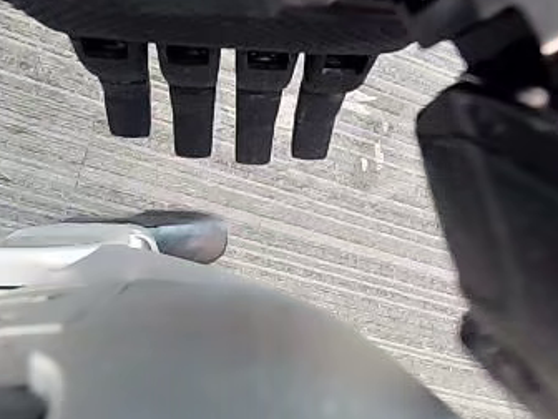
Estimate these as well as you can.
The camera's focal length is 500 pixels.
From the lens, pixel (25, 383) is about 9 centimetres away.
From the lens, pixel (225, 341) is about 10 centimetres away.
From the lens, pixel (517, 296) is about 7 centimetres away.
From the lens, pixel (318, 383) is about 9 centimetres away.
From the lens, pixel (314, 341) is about 11 centimetres away.
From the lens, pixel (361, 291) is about 70 centimetres away.
